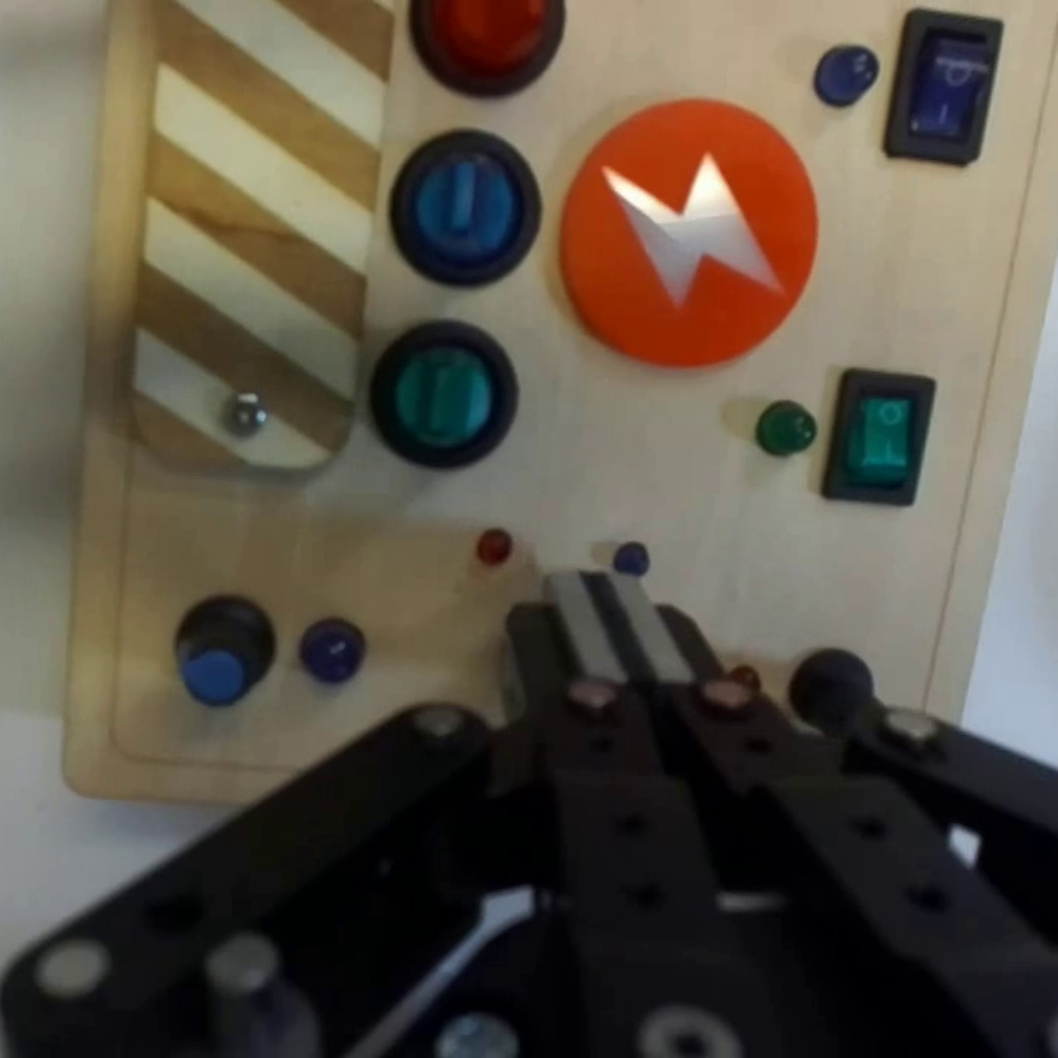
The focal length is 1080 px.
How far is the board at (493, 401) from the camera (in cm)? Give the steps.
Real size: about 14.8 cm
Endpoints: (90, 401), (1023, 401)
Size in the image = 1023 - 90 = 933 px
Distance = focal length * real size / size in the image = 1080 * 14.8 / 933 = 17.1 cm
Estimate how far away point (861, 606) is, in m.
0.18
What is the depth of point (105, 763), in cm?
17.4
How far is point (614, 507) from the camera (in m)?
0.17
